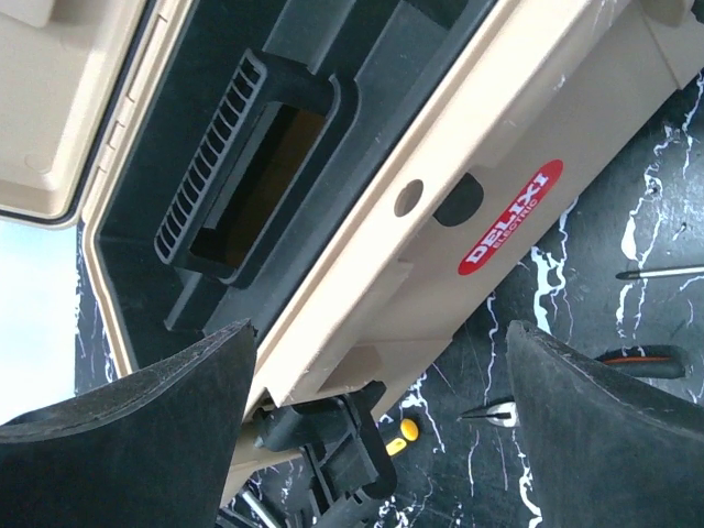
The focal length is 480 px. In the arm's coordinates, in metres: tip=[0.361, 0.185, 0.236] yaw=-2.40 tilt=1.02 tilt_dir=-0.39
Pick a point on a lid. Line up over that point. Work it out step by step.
Lid: pixel (23, 59)
Going straight down, the gripper lands at: (561, 296)
Error right in the image ≈ -0.285 m
Error up in the image ≈ 0.159 m
Image right, in the arm's axes = (cos(yaw), sin(yaw)) = (cos(-2.40), sin(-2.40)) = (-0.737, -0.675)
Image up, in the arm's axes = (-sin(yaw), cos(yaw)) = (0.675, -0.737)
Move = error right · image right + error up · image up = -0.285 · (-0.737, -0.675) + 0.159 · (0.675, -0.737) = (0.317, 0.075) m
New position = tip + move = (0.361, 0.185) + (0.317, 0.075) = (0.678, 0.260) m
Distance to move = √(0.317² + 0.075²) = 0.326 m
Lined up before moving (within 0.02 m)? 0.326 ≥ 0.02, so no
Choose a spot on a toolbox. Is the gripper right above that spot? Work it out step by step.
Toolbox: pixel (315, 158)
Going straight down, the gripper lands at: (561, 296)
Error right in the image ≈ -0.096 m
Error up in the image ≈ 0.081 m
Image right, in the arm's axes = (cos(yaw), sin(yaw)) = (cos(-2.40), sin(-2.40)) = (-0.737, -0.675)
Image up, in the arm's axes = (-sin(yaw), cos(yaw)) = (0.675, -0.737)
Move = error right · image right + error up · image up = -0.096 · (-0.737, -0.675) + 0.081 · (0.675, -0.737) = (0.125, 0.005) m
New position = tip + move = (0.361, 0.185) + (0.125, 0.005) = (0.486, 0.190) m
Distance to move = √(0.125² + 0.005²) = 0.125 m
Lined up (within 0.02 m)? 0.125 ≥ 0.02, so no
